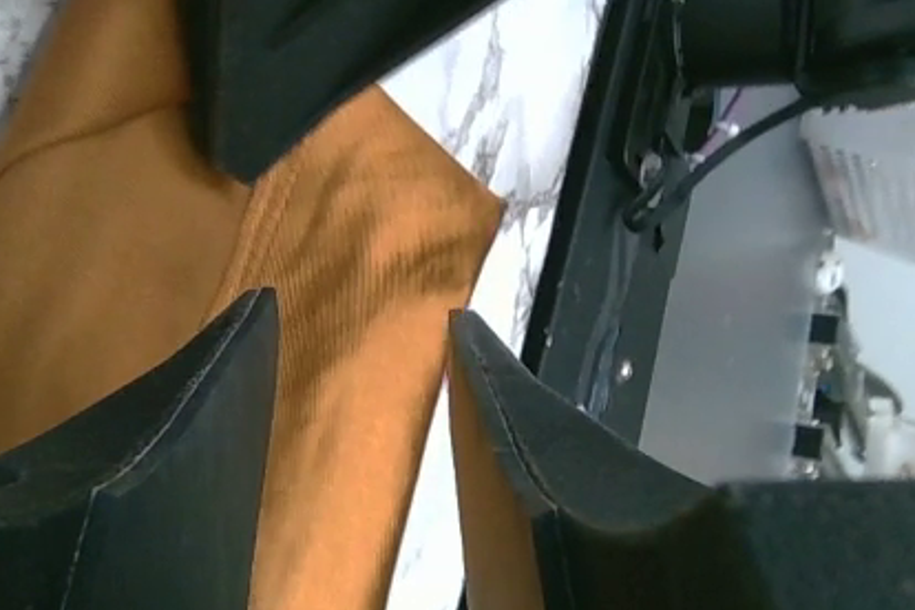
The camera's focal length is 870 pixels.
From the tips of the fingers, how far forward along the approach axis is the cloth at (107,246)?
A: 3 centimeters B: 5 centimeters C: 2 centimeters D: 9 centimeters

A

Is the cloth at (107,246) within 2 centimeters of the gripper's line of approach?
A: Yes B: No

B

